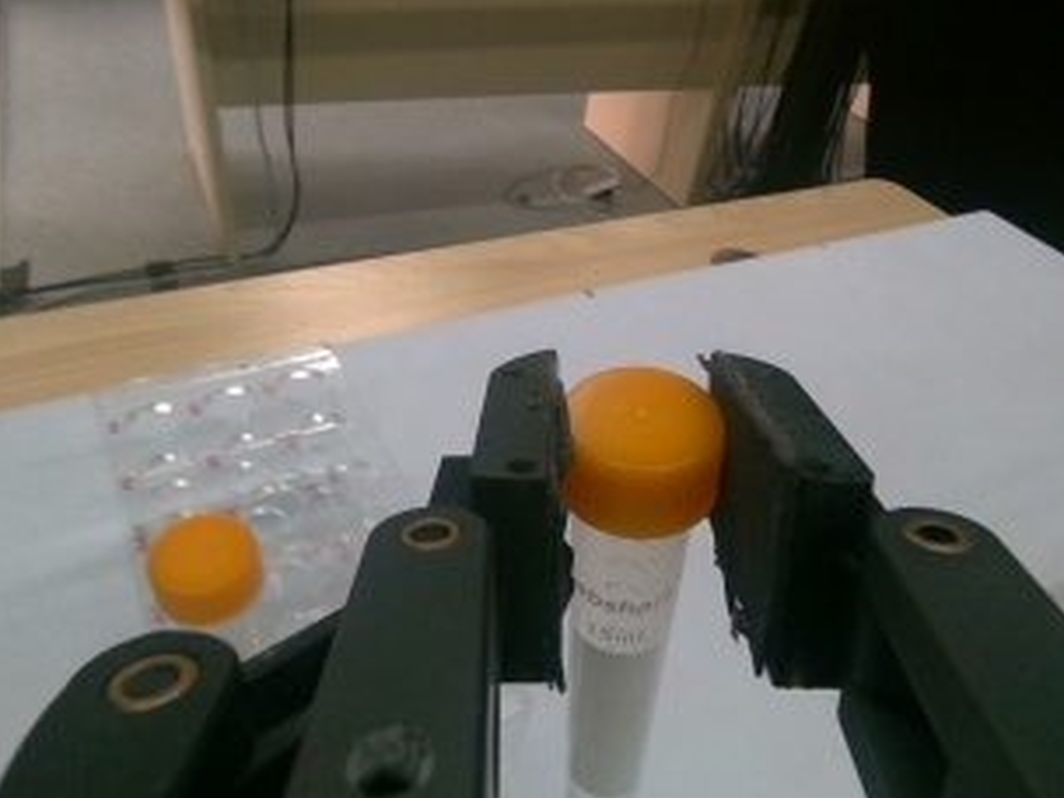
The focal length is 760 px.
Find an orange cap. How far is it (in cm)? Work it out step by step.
Location: (645, 414)
Opposite edges: (577, 450), (720, 456)
Apparent size = sqrt((720 - 577)^2 + (456 - 450)^2) = 143 px
True size: about 1.9 cm
Depth = focal length * true size / apparent size = 760 * 1.9 / 143 = 10.1 cm
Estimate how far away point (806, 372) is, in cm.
42.8
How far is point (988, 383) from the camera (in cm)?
44.6
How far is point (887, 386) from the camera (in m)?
0.43
